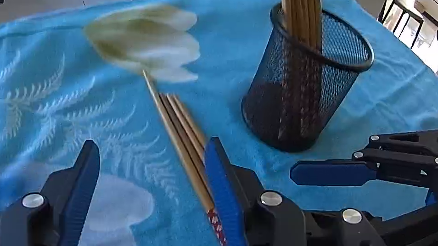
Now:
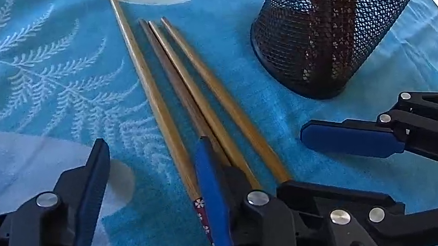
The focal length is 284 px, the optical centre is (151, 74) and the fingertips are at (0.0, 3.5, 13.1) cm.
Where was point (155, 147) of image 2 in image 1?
[169, 181]
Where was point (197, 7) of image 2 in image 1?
[202, 84]
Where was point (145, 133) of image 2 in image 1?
[162, 172]
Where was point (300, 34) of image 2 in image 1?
[277, 104]
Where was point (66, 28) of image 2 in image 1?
[106, 95]
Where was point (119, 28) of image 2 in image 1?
[148, 96]
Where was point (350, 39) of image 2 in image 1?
[311, 108]
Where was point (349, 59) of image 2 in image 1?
[315, 121]
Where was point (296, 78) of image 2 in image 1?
[273, 137]
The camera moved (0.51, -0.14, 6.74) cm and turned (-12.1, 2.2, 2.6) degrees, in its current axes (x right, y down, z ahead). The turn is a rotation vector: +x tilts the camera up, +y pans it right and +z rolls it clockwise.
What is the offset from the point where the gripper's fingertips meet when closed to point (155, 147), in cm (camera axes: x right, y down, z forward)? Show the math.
Match in image 1: (169, 181)
Lens distortion: too large to triangulate
Depth by eye ≈ 13.1 cm
Right of the camera = (x - centre x) * depth / focal length = (155 - 151) * 13.1 / 284 = 0.2 cm
Down from the camera = (y - centre y) * depth / focal length = (147 - 74) * 13.1 / 284 = 3.4 cm
From the fingertips = (right, down, depth) - fingertips = (0.2, 3.4, 13.1) - (0.0, 3.5, 13.1) = (0.2, -0.1, 0.0) cm
Is that point where the fingertips would close? yes
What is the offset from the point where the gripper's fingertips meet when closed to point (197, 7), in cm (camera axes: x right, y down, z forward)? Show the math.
Match in image 1: (202, 84)
Lens distortion: too large to triangulate
Depth by eye ≈ 19.4 cm
Right of the camera = (x - centre x) * depth / focal length = (197 - 151) * 19.4 / 284 = 3.1 cm
Down from the camera = (y - centre y) * depth / focal length = (7 - 74) * 19.4 / 284 = -4.6 cm
From the fingertips = (right, down, depth) - fingertips = (3.1, -4.6, 19.4) - (0.0, 3.5, 13.1) = (3.1, -8.1, 6.3) cm
Is that point where the fingertips would close? no
